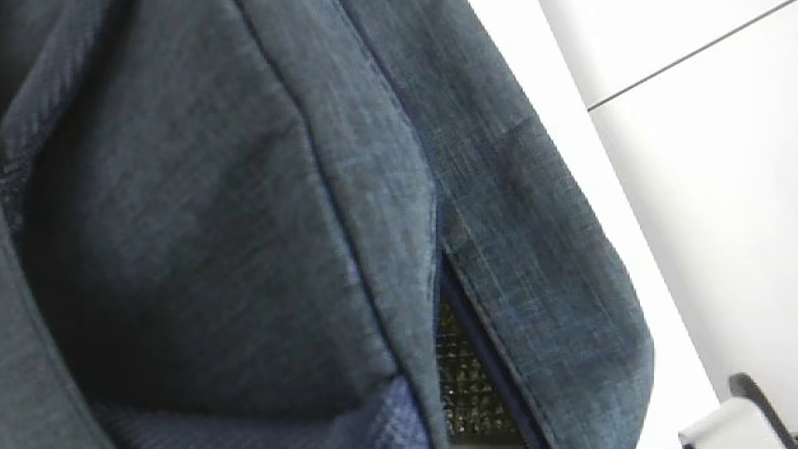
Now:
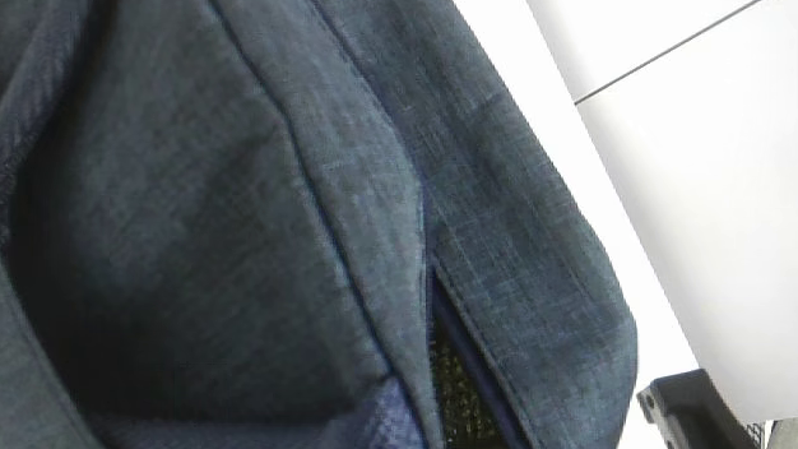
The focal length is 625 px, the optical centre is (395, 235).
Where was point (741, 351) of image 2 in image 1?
[749, 362]
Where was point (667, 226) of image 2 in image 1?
[677, 235]
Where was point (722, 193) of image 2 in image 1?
[734, 203]
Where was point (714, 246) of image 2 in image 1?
[725, 256]
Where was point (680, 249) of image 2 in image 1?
[690, 258]
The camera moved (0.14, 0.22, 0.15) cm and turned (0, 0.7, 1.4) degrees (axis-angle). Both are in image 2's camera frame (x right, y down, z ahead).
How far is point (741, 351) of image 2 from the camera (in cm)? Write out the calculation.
In image 1: (749, 362)
Lens distortion: small
Corrected for the turn = (749, 362) rotated by (0, -0.7, -1.4) degrees = (742, 353)
Shift in y = 353 - 351 = 2 px, too small to triangulate
Depth ≈ 62.5 cm
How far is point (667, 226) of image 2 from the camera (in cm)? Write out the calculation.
In image 1: (677, 235)
Lens distortion: small
Corrected for the turn = (677, 235) rotated by (0, -0.7, -1.4) degrees = (668, 228)
Shift in y = 228 - 226 = 2 px, too small to triangulate
Depth ≈ 61.4 cm
